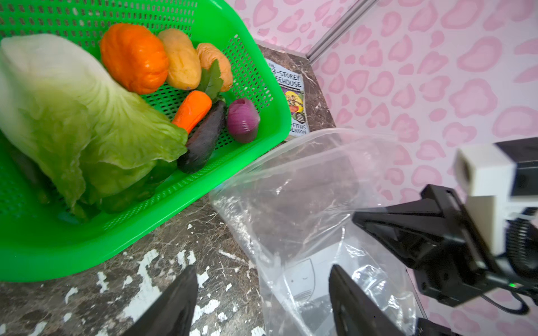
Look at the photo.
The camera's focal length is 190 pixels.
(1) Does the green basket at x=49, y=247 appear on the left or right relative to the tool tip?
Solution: left
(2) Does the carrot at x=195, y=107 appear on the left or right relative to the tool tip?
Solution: left
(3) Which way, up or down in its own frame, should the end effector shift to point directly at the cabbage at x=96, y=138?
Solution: up
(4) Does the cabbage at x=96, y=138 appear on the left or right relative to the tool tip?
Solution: left
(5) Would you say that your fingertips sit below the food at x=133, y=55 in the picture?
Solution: yes
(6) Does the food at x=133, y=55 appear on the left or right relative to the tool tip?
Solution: left
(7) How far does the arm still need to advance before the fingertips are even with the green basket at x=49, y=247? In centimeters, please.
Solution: 3.6
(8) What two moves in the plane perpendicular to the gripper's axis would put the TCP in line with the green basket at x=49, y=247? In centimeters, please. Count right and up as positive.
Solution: -15.0, -2.0
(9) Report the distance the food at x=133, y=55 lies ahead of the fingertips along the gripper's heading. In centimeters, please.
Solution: 20.2
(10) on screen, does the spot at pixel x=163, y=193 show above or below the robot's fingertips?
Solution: above
